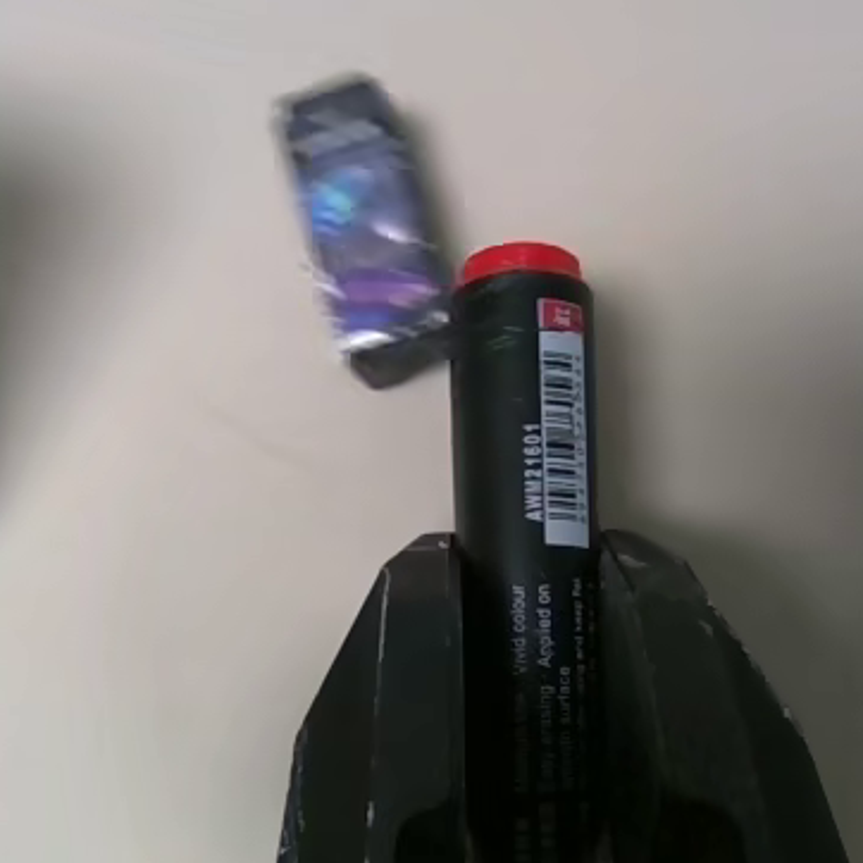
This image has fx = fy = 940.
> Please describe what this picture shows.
A black gripper holds a black marker with a red end above a pale surface, on which a blurry, shiny, dark and purplish wrapped object lies.
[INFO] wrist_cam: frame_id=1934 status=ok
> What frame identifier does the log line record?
The recorded frame identifier is 1934.
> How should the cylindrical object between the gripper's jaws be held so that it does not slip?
Firmly, around its sides.
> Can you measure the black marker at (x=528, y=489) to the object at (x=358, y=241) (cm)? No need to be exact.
5cm
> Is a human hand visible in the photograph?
No, there is no human hand in view.
